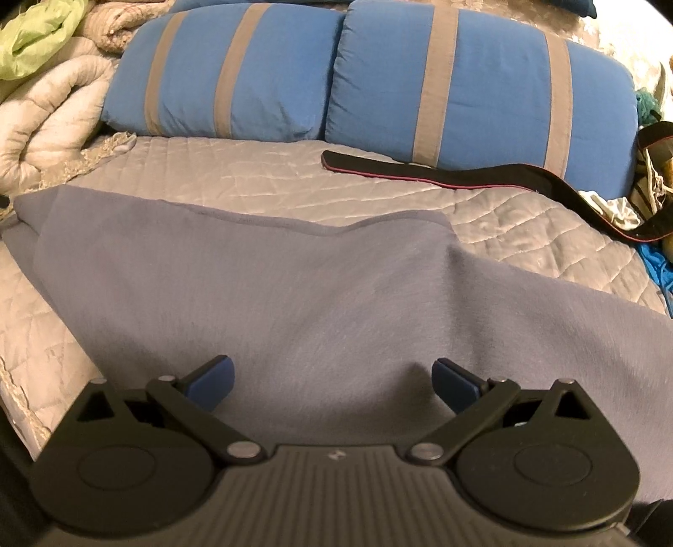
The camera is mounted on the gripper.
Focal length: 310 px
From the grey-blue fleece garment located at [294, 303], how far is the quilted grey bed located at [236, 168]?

About 28.3 centimetres apart.

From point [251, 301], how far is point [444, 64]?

About 47.5 centimetres apart.

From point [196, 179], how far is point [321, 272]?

About 27.8 centimetres apart.

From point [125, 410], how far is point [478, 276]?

About 20.3 centimetres apart.

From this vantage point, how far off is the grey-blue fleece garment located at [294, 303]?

18.4 centimetres, roughly.

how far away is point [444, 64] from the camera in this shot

It's 38.8 centimetres away.

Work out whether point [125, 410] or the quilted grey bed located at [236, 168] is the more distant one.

The quilted grey bed located at [236, 168], by depth.

